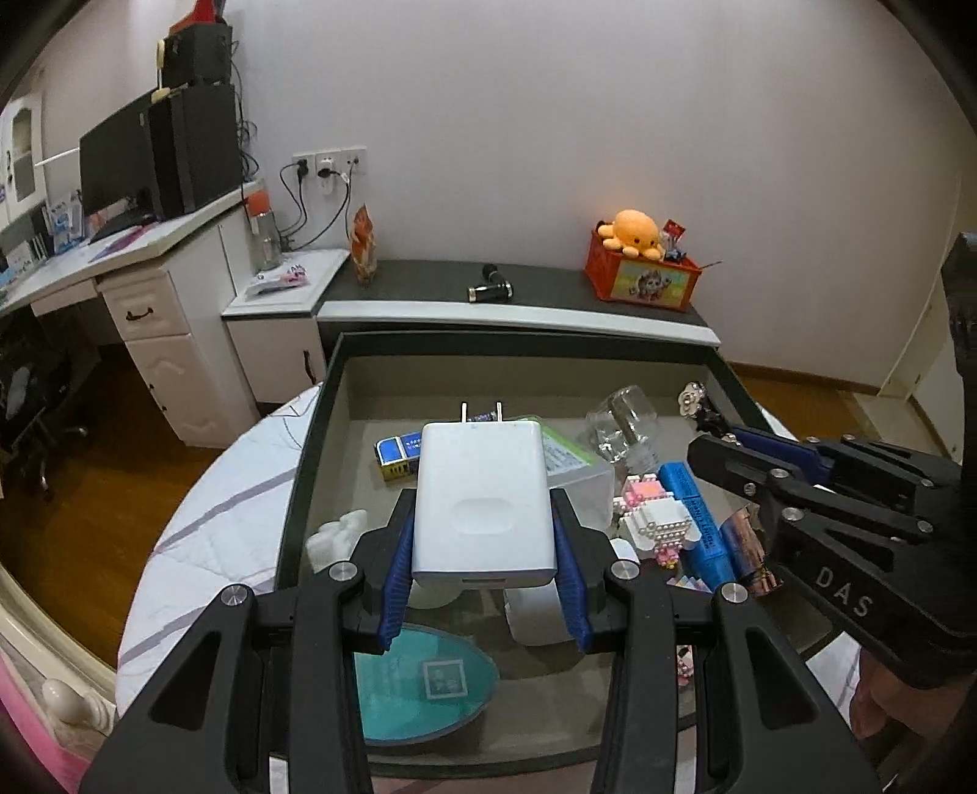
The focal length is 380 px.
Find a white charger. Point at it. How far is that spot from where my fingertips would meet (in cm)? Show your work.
Where the fingertips would meet: at (478, 500), depth ≈ 13.1 cm
White charger: at (483, 513), depth ≈ 9.8 cm
Forward = object depth - fingertip depth = 9.8 - 13.1 = -3.3 cm
Right of the fingertips ≈ 0.1 cm
Down from the fingertips ≈ -0.5 cm
Straight-line distance = √(forward² + right² + down²) = √((-3.3)² + 0.1² + (-0.5)²) = 3.3 cm
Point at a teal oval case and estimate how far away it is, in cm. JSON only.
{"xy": [432, 682], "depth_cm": 11.3}
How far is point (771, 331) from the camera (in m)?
1.368
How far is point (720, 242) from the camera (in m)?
1.104
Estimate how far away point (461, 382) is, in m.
0.256
